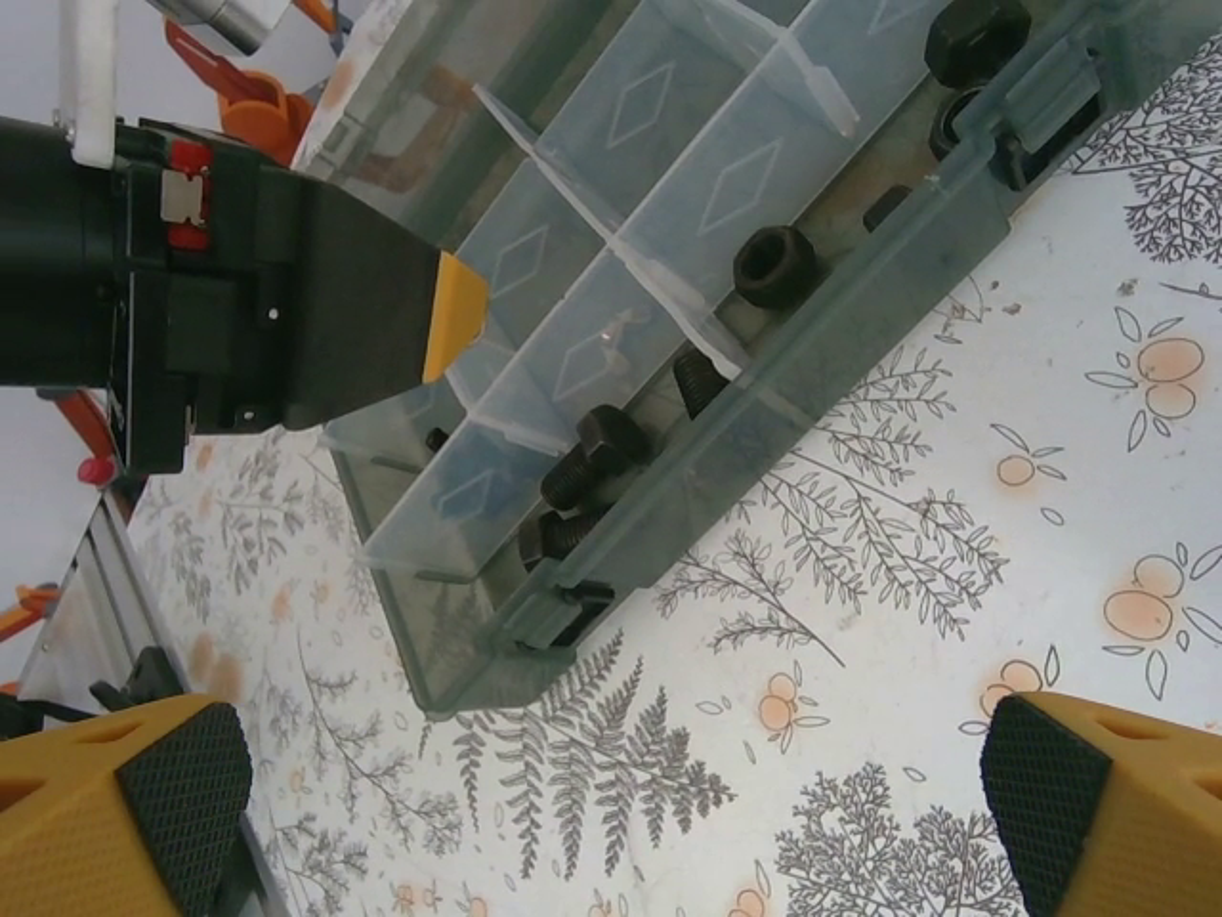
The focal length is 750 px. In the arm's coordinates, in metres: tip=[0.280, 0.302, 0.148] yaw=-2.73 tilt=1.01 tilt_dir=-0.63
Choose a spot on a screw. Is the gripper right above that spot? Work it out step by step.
Screw: pixel (613, 444)
Where the gripper would land: (945, 731)
Error right in the image ≈ -0.085 m
Error up in the image ≈ 0.092 m
Image right, in the arm's axes = (cos(yaw), sin(yaw)) = (cos(-2.73), sin(-2.73)) = (-0.916, -0.400)
Image up, in the arm's axes = (-sin(yaw), cos(yaw)) = (0.400, -0.916)
Move = error right × image right + error up × image up = -0.085 × (-0.916, -0.400) + 0.092 × (0.400, -0.916) = (0.115, -0.050) m
Target = tip + move = (0.280, 0.302) + (0.115, -0.050) = (0.395, 0.252) m
Distance to move = √(0.115² + (-0.050)²) = 0.125 m
Lined up (within 0.02 m)? 0.125 ≥ 0.02, so no
